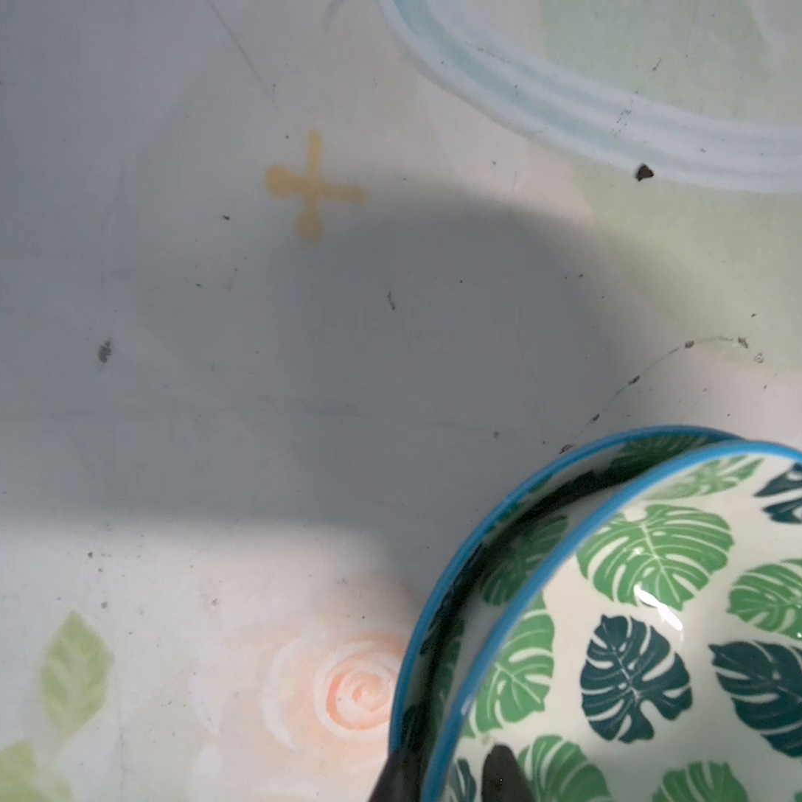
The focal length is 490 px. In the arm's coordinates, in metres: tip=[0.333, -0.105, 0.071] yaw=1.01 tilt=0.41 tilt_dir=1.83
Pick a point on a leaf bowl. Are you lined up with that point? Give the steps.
Leaf bowl: pixel (670, 674)
Where the gripper would land: (399, 610)
Gap right in the image ≈ 0.075 m
Gap up in the image ≈ -0.016 m
Image right, in the arm's axes = (cos(yaw), sin(yaw)) = (cos(1.01), sin(1.01)) = (0.532, 0.847)
Image up, in the arm's axes = (-sin(yaw), cos(yaw)) = (-0.847, 0.532)
Move = gap right × image right + gap up × image up = 0.075 × (0.532, 0.847) + (-0.016) × (-0.847, 0.532) = (0.053, 0.055) m
Goal = tip + move = (0.333, -0.105) + (0.053, 0.055) = (0.386, -0.050) m
Distance to move = √(0.053² + 0.055²) = 0.076 m
Lined up (within 0.02 m)? 0.076 ≥ 0.02, so no
